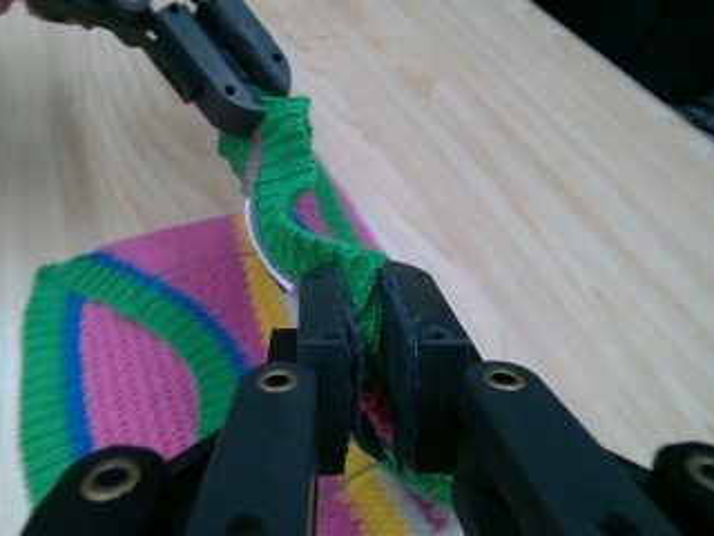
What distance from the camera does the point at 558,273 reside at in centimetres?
26.6

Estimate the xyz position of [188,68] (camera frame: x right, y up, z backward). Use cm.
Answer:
(-5.0, 5.9, -14.0)

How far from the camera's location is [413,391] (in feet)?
0.255

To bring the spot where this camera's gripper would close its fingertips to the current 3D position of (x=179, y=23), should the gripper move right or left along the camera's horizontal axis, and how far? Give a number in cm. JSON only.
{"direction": "left", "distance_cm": 5.3}

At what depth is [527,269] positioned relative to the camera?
26.5 cm

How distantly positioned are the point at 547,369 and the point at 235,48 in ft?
0.619

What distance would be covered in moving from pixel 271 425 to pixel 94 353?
16.4 cm

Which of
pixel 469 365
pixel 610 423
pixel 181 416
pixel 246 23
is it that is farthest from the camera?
pixel 610 423

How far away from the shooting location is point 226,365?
195 millimetres

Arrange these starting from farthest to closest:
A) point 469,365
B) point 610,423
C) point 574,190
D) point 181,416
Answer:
point 574,190 → point 610,423 → point 181,416 → point 469,365

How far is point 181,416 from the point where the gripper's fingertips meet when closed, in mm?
109

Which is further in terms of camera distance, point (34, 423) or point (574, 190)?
point (574, 190)

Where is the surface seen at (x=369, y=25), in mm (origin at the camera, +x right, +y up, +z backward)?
(9, 200, -400)

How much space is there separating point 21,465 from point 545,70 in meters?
0.423

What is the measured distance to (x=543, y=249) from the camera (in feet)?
0.903

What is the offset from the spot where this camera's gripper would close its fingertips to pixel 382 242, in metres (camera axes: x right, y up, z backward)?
(0.012, 0.020, -0.147)

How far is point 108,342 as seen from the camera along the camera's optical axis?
0.195 meters

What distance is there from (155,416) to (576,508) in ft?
0.546

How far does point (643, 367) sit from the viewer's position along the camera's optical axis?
0.238 metres

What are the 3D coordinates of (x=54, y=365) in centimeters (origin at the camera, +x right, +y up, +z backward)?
(-12.2, -3.9, -18.6)

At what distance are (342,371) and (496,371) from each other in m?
0.023

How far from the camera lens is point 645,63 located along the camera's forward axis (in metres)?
1.532

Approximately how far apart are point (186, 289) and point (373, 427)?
0.149 metres

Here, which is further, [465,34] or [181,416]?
[465,34]

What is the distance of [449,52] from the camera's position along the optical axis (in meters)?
0.393

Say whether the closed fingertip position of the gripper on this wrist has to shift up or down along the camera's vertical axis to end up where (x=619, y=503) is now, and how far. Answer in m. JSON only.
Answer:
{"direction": "down", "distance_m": 0.017}

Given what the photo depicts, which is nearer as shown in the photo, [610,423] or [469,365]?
[469,365]
